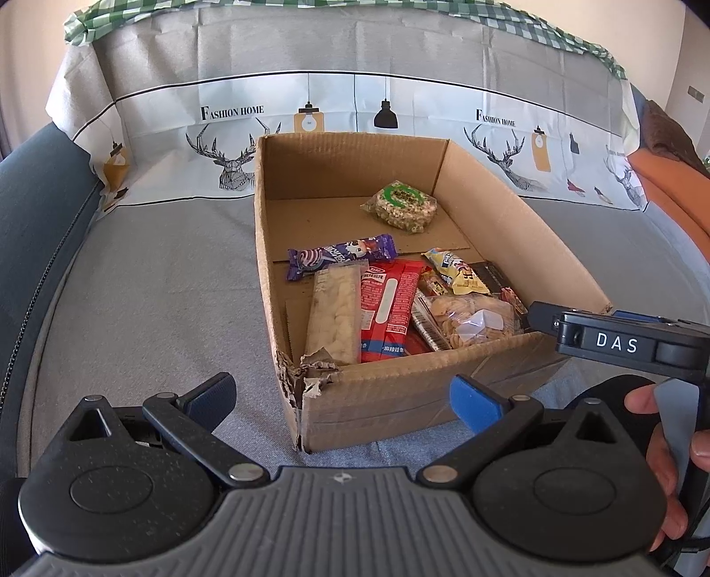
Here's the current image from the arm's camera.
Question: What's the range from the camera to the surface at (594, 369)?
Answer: Approx. 32.9 centimeters.

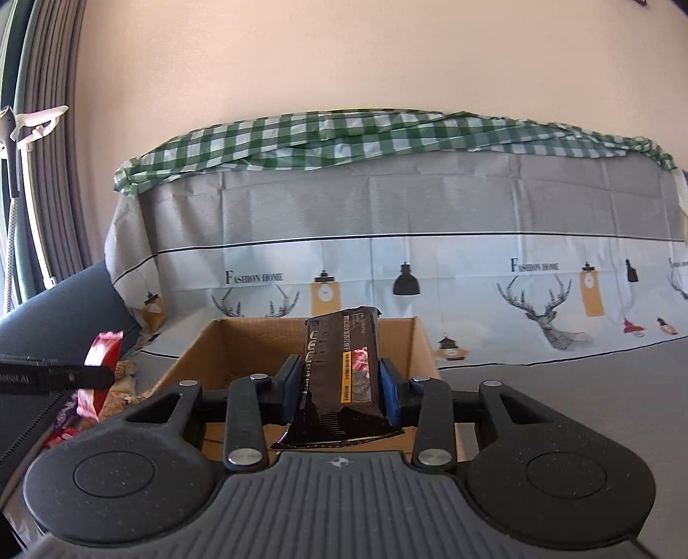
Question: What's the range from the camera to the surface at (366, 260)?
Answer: Approx. 65.4 centimeters.

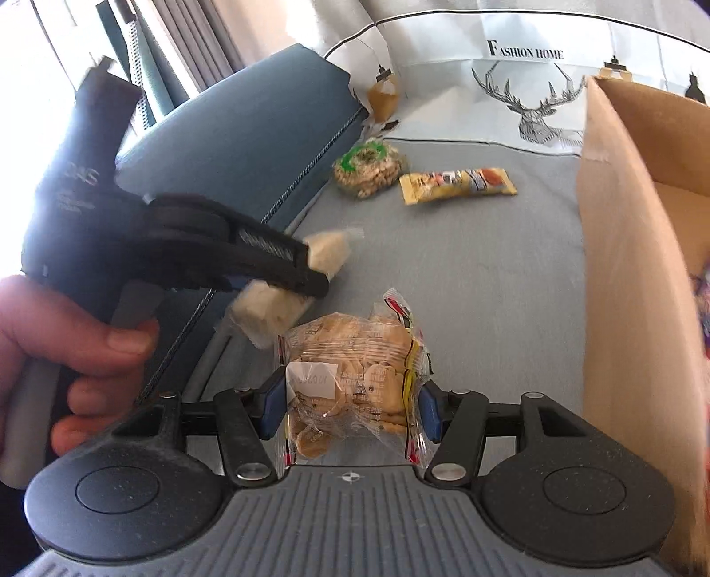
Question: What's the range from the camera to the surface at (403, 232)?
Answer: Approx. 31.1 centimeters.

